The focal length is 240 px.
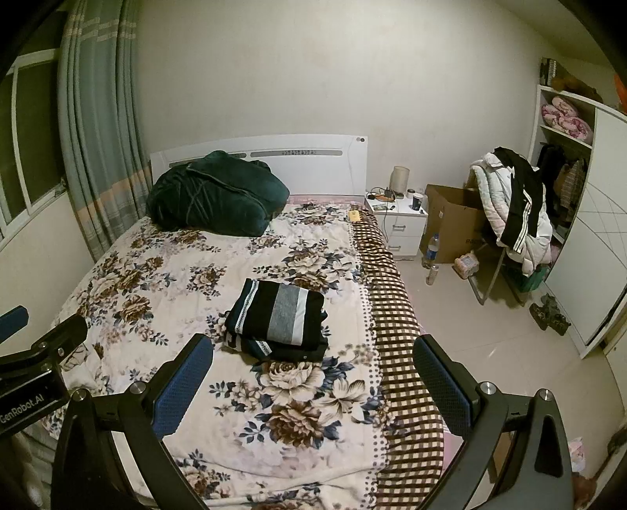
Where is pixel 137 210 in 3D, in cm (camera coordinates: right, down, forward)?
(-138.7, -43.3, 149.5)

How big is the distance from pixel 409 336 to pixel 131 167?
6.805 ft

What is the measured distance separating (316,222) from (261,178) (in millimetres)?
451

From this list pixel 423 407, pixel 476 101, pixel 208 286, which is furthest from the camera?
pixel 476 101

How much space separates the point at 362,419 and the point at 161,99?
2.279 m

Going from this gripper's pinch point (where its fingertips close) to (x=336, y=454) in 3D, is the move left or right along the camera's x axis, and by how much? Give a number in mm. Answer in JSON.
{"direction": "right", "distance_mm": 58}

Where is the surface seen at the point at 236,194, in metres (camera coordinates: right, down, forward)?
(-0.441, -0.401, 1.289)

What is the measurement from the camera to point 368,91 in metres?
1.386

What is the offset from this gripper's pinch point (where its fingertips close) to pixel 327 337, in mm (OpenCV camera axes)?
(44, 197, 625)

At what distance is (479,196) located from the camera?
166.5cm

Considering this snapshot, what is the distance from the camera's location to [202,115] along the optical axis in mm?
1411

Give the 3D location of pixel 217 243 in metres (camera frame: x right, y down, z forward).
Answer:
(-0.502, -0.110, 1.189)

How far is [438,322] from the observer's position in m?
1.377

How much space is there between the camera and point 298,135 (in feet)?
5.106

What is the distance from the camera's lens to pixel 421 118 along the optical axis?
1482 millimetres

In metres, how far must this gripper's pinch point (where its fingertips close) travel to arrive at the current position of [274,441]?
0.558

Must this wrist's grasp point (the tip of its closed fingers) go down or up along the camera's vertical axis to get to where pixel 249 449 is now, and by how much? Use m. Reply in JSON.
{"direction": "down", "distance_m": 0.435}

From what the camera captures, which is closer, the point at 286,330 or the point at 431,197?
the point at 286,330

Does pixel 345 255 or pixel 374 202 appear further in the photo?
pixel 374 202

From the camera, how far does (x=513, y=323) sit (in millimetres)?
1299

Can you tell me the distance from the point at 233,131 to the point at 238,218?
2.639 feet

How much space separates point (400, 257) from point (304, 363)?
142.0 centimetres

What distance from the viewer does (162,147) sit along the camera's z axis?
150.6cm

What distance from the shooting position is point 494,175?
1225 mm

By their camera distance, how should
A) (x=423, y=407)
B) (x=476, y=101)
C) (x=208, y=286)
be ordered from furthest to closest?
(x=476, y=101) > (x=208, y=286) > (x=423, y=407)

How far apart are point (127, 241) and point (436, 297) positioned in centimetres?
212.6

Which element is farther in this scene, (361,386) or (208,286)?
(208,286)
